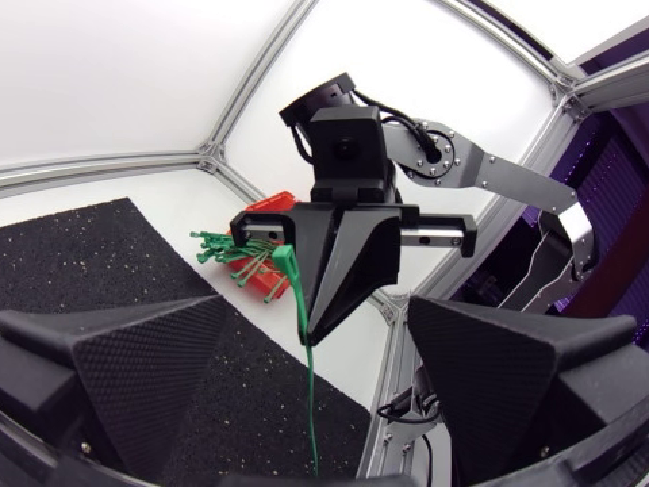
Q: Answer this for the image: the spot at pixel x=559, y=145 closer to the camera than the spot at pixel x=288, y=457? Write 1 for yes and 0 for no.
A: 0
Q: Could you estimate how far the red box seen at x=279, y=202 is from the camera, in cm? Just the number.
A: 66.8
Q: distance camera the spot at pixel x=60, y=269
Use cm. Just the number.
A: 29.5
